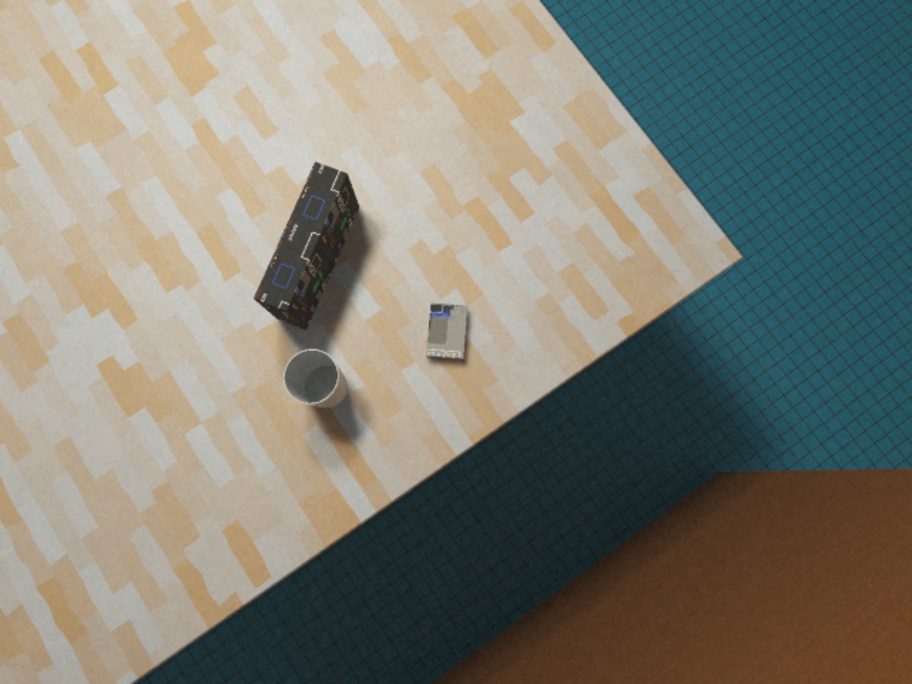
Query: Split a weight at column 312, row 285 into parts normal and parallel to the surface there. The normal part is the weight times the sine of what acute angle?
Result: 0°.
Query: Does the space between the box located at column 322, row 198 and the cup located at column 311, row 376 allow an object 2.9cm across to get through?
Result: Yes.
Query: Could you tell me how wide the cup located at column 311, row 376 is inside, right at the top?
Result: 6.1cm.
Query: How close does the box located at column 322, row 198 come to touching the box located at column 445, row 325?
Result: 13.9cm.
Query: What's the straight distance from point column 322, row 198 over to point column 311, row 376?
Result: 22.7cm.
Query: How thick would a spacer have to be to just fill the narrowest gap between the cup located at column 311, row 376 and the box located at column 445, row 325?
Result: 10.6cm.
